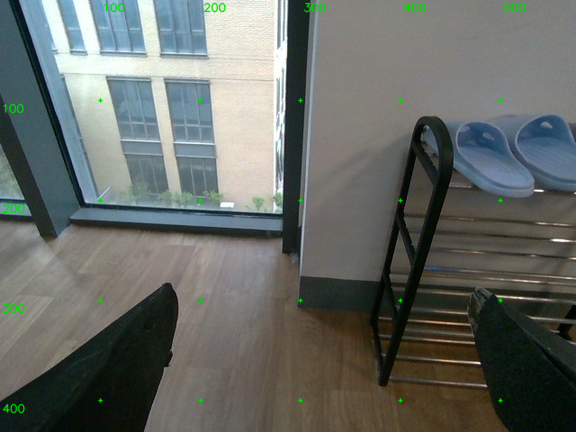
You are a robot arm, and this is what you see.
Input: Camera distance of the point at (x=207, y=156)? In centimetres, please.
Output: 119.9 cm
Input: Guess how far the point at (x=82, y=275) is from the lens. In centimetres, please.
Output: 102.8 cm
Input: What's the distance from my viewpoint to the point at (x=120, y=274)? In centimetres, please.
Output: 103.3 cm
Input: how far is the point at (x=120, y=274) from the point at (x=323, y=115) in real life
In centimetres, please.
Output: 75.5 cm
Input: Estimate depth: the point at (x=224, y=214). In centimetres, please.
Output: 128.0 cm
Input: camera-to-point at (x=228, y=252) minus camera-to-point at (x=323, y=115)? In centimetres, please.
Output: 49.3 cm
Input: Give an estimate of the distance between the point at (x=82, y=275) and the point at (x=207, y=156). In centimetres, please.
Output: 52.4 cm
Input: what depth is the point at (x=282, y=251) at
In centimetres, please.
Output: 113.7 cm
